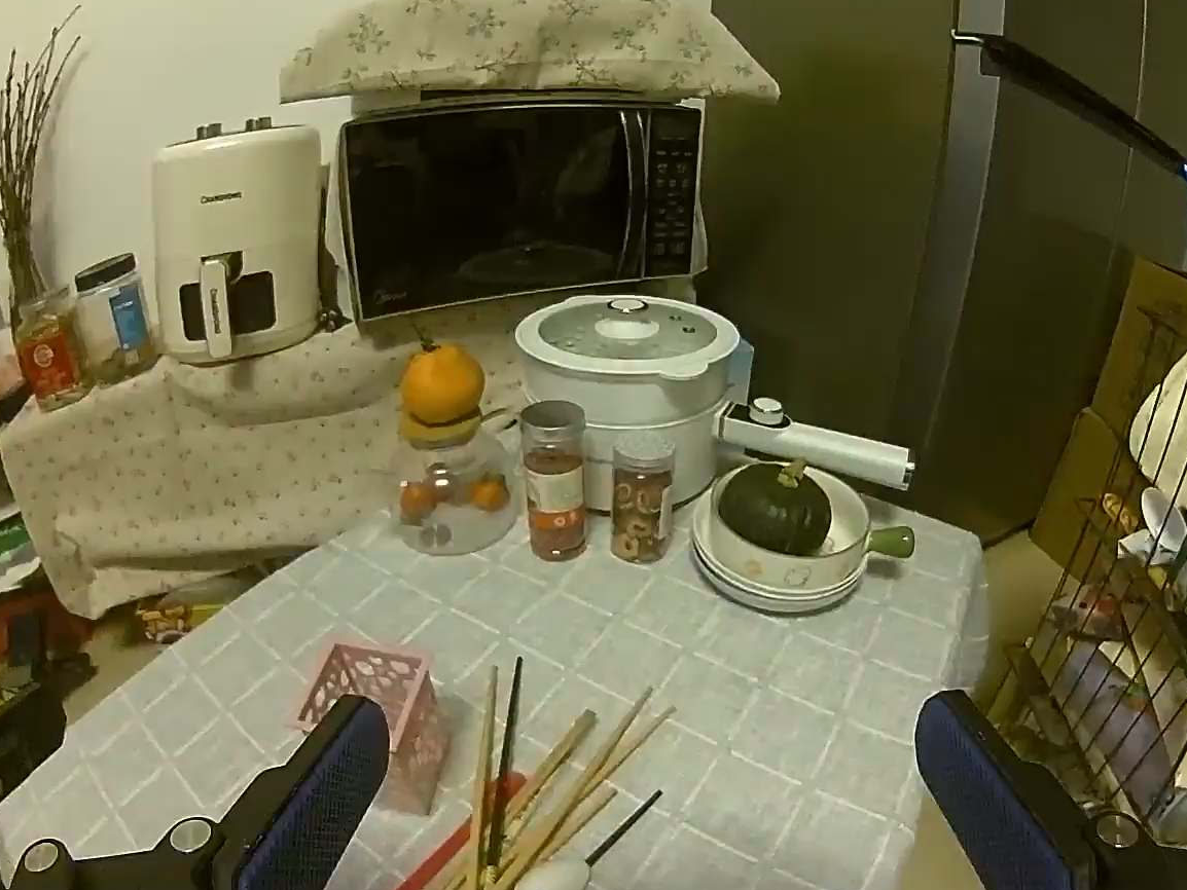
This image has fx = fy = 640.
Would a gripper entering from the right border of the photo reach the dark green squash sooner than one entering from the left border?
(A) no (B) yes
B
Drag the dark green squash horizontally toward the nearest side edge of the frame. Which of its sides is at the back, left or right?
(A) left (B) right
A
Scanning this photo from top to bottom, which do you reach first, the dark refrigerator or the dark green squash?
(A) the dark green squash (B) the dark refrigerator
B
With y measured upward from the image's bottom edge, which of the dark refrigerator or the dark green squash comes first when sorting by y ascending?
(A) the dark refrigerator (B) the dark green squash
B
